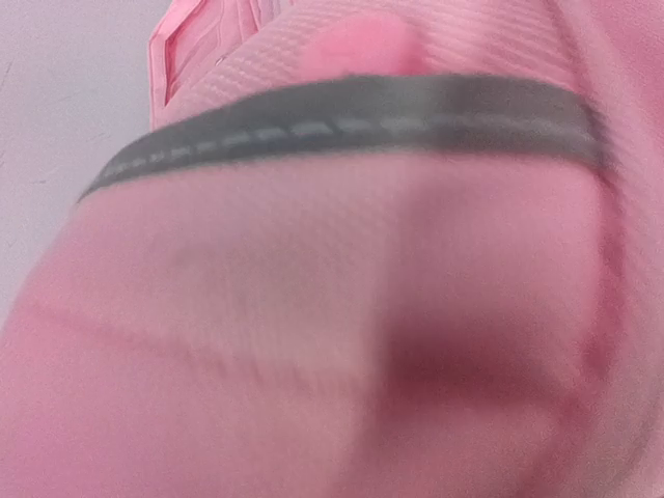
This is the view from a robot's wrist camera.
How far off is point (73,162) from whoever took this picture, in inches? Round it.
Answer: Estimated at 16 inches.
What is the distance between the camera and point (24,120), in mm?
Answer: Roughly 353 millimeters.
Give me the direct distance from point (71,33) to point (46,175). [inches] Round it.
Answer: My estimate is 8 inches.
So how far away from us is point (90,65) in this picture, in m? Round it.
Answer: It's 0.40 meters away.
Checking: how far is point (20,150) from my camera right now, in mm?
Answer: The depth is 358 millimeters.
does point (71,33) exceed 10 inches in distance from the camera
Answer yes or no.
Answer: yes
